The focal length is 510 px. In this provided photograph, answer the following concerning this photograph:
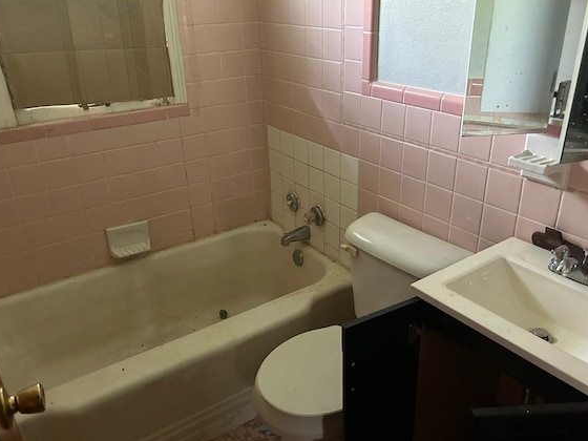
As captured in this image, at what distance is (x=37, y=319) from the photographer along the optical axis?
2.03 m

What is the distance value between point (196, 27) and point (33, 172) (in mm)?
832

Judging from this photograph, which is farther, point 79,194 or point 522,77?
point 79,194

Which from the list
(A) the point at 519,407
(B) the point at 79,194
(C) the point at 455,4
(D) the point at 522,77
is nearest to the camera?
(A) the point at 519,407

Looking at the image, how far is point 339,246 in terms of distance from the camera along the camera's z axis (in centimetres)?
208

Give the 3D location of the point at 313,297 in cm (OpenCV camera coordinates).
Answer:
(7, 29, 192)

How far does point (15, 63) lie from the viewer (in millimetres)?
1770

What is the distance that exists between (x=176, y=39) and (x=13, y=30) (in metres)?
0.56

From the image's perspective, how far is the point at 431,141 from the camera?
1.54 metres

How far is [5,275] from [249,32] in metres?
1.36

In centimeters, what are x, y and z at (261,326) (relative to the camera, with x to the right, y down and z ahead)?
(-11, 37, 179)

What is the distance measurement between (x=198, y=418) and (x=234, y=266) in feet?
2.65

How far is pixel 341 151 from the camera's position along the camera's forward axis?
6.27ft

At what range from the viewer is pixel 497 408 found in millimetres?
933

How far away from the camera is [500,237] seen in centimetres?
144

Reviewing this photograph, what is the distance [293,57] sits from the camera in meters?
2.03

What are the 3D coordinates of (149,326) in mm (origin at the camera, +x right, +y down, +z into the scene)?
(-636, 465, 2273)

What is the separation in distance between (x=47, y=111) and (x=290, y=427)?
139 centimetres

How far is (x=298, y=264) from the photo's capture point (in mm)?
2256

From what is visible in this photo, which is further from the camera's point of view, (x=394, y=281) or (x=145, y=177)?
(x=145, y=177)

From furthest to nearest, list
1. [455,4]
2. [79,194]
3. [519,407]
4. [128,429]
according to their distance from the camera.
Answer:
[79,194] > [128,429] > [455,4] > [519,407]

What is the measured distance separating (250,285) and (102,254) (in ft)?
2.26
